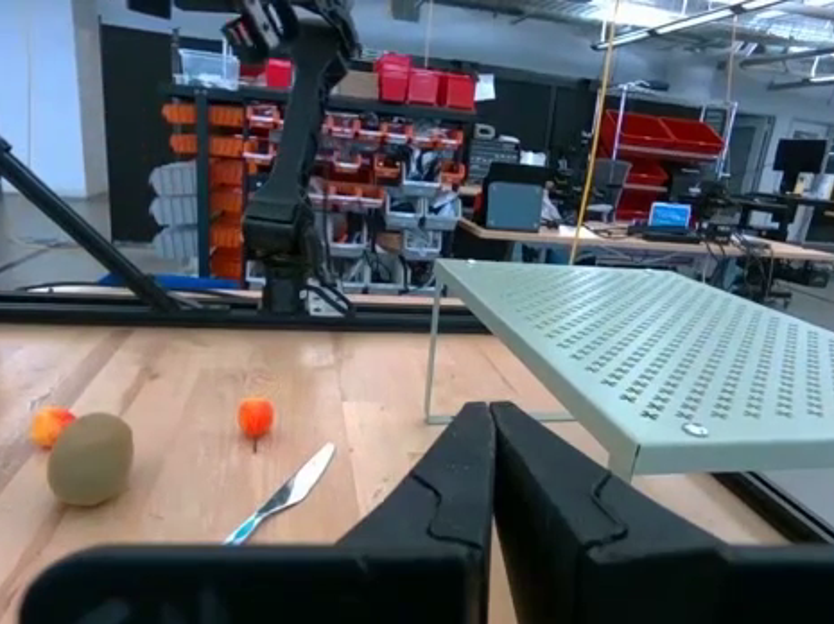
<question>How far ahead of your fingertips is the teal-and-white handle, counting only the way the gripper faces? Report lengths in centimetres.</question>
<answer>About 20.8 cm.</answer>
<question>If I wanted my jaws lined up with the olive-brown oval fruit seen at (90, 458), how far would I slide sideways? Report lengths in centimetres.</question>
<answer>Left: 22.7 cm.</answer>
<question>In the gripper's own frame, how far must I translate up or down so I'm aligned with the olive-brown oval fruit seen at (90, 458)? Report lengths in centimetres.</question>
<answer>Down: 15.1 cm.</answer>
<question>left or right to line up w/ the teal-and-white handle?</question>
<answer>Left.</answer>
